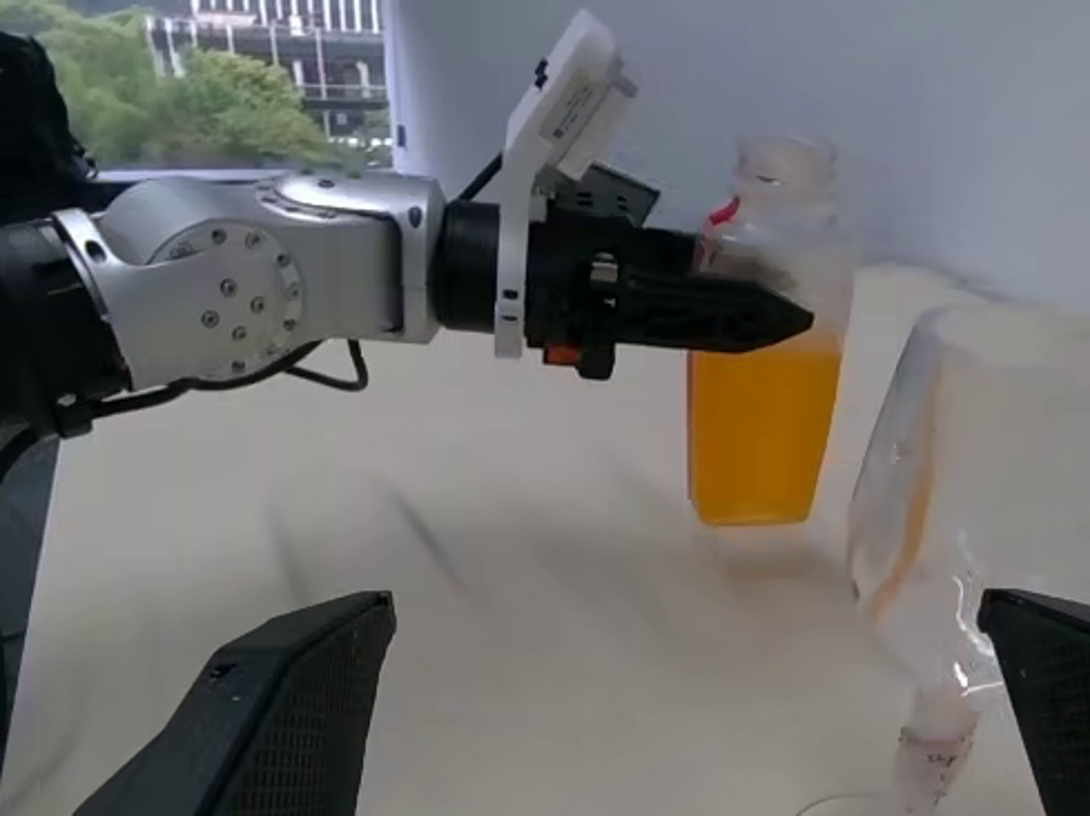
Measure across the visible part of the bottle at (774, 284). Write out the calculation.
True span ~ 17.1 cm
Edges: (750, 524), (790, 138)
Span in pixels = sqrt((790 - 750)**2 + (524 - 138)**2) = 388 px
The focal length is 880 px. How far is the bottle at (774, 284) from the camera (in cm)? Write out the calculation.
Depth = focal length * true span / span in pixels = 880 * 17.1 / 388 = 38.8 cm
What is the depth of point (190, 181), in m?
0.31
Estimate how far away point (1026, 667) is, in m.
0.10
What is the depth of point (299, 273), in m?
0.33
